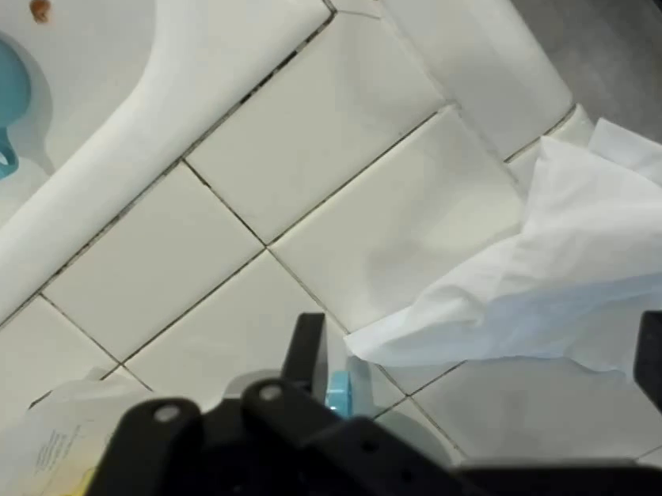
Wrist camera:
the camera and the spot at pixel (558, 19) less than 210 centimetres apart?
Yes
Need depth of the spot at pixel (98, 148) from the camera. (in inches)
10.6 inches
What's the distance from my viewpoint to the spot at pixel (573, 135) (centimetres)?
23.6 centimetres
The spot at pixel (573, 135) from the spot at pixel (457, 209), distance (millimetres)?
59 millimetres
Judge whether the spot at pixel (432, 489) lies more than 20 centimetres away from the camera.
No
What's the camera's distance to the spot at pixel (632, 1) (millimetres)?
1019 millimetres
